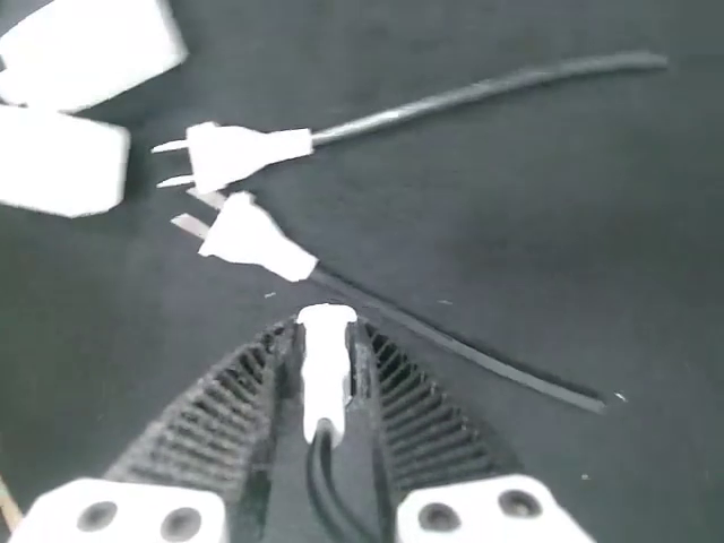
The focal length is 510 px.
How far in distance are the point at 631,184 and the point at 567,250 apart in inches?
1.27

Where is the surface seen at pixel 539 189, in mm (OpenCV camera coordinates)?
(68, -28, 190)

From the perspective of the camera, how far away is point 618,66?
180 mm

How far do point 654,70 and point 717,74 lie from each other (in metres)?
0.02

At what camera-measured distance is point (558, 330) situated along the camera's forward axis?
0.20 metres

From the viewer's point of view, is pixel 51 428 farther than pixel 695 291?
Yes

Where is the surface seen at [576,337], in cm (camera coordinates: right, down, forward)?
(8.6, 2.9, 20.1)

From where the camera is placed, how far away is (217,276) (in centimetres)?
20.4

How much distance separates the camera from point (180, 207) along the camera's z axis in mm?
199

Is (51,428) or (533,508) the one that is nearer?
(533,508)

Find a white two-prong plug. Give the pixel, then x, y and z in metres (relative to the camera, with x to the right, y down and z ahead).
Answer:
(326, 367), at (-0.007, 0.024, 0.121)

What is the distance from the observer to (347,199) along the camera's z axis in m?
0.20

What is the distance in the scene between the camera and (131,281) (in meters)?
0.21

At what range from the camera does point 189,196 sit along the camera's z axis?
0.650 feet

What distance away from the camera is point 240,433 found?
0.294ft

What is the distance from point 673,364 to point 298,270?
0.497 ft

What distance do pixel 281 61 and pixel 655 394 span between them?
0.19m

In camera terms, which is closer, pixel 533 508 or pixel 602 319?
pixel 533 508
